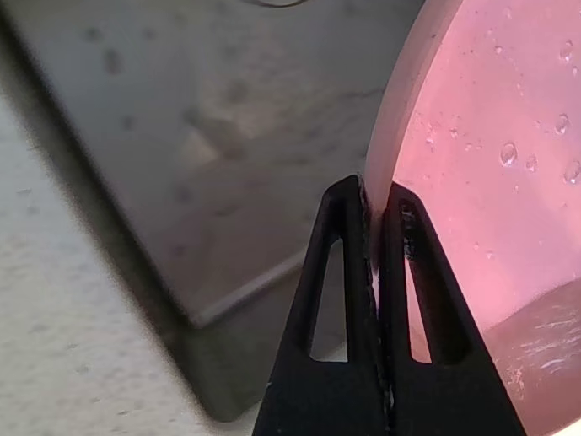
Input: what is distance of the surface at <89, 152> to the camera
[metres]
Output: 0.447 metres.
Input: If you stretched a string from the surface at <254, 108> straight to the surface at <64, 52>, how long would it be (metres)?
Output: 0.159 metres
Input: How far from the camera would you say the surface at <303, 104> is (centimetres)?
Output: Its depth is about 50.6 centimetres.
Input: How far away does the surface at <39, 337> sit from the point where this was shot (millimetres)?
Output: About 251 millimetres.
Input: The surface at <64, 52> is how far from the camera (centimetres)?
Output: I'd say 43.5 centimetres.
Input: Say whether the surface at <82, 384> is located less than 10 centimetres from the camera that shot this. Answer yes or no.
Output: No.
